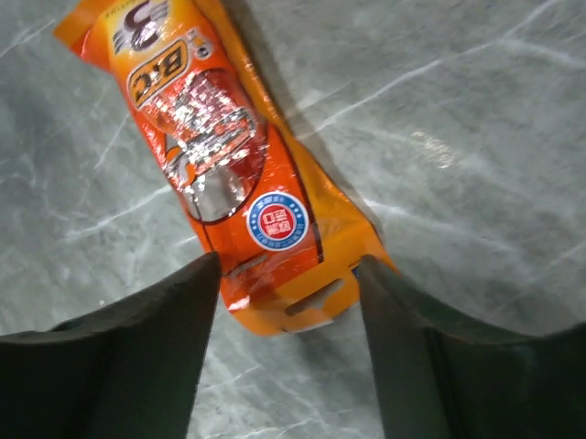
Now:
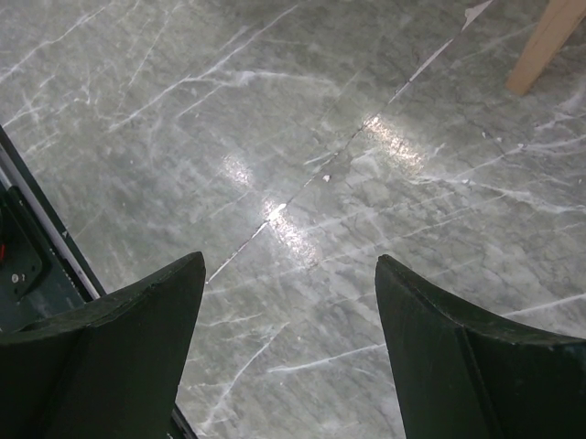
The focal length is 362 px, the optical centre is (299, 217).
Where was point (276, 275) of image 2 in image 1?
out of view
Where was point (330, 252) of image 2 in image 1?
out of view
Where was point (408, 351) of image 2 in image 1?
on the gripper
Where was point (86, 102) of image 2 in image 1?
[30, 183]
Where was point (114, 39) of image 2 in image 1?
[72, 81]
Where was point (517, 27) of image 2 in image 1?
out of view
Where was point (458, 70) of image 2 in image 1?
out of view
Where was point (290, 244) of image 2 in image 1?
out of view
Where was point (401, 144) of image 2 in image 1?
out of view
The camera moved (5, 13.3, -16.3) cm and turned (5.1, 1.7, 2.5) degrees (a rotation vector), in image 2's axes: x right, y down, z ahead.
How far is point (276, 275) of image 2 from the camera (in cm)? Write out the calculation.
Same point in image 1: out of view, so can't triangulate
Depth ~ 31.2 cm
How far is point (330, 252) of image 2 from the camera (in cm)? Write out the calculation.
Same point in image 1: out of view, so can't triangulate
Depth ~ 29.6 cm
